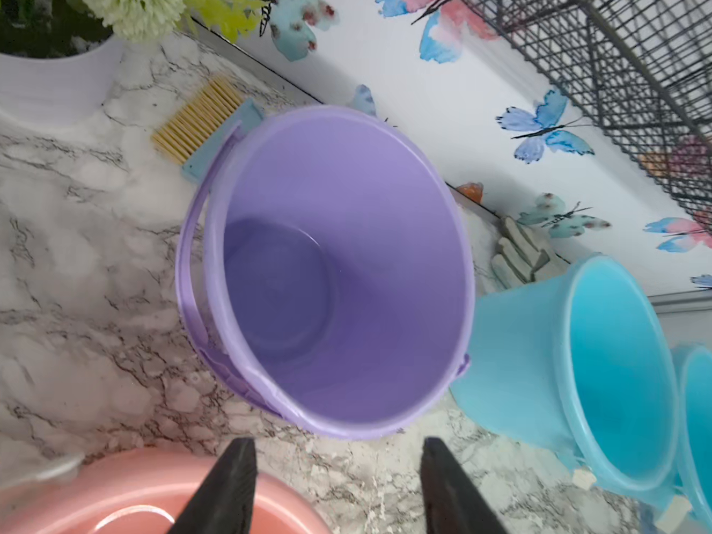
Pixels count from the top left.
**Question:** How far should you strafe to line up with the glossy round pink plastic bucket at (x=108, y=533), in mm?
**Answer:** 42 millimetres left

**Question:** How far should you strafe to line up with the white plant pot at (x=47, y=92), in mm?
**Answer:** 203 millimetres left

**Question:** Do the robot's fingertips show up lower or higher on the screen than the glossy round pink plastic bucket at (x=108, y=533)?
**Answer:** Higher

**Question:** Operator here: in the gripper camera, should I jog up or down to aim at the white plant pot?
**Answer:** Up

